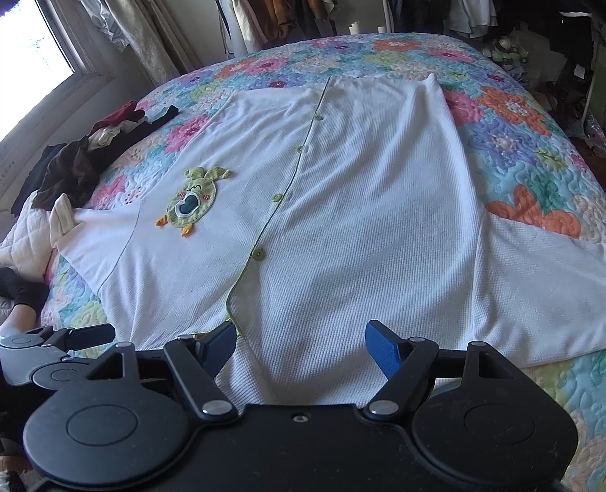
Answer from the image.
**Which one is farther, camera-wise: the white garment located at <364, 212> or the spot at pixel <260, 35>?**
the spot at pixel <260, 35>

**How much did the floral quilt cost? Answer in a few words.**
The photo can't tell.

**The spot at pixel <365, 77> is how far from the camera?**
22.2 inches

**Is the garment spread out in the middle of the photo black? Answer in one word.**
No

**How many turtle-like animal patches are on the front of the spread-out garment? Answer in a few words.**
Just one

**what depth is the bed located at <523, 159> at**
12.9 inches

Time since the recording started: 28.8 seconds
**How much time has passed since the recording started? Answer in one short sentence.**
28.8 seconds have passed since the recording started.

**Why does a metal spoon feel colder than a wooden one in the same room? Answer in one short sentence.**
Metal conducts heat away from your hand faster than wood does.

